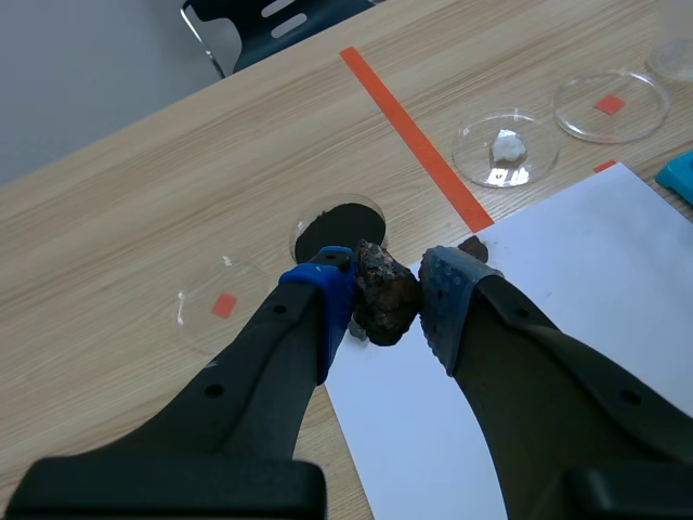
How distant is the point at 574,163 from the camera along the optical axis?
0.363 metres

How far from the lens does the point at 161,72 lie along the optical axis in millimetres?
1086

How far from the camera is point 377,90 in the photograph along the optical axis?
0.477 meters

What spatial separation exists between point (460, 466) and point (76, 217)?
0.484 metres

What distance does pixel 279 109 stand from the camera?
0.500 metres

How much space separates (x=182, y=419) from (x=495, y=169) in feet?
1.197

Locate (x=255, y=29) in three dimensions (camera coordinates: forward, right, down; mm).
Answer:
(1144, -258, -646)

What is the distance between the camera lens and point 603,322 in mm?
289

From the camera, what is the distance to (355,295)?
147 mm

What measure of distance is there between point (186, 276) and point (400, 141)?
0.807 ft

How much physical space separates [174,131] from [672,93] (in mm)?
530

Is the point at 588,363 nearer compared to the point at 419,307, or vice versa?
the point at 588,363

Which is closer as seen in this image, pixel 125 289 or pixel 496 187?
pixel 496 187

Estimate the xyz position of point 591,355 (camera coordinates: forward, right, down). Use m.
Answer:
(0.083, 0.047, 0.017)

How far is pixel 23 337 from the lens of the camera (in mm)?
412

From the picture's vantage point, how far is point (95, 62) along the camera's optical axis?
97.9 centimetres

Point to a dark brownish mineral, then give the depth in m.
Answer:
[386, 302], 0.140 m

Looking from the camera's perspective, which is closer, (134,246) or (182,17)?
(134,246)
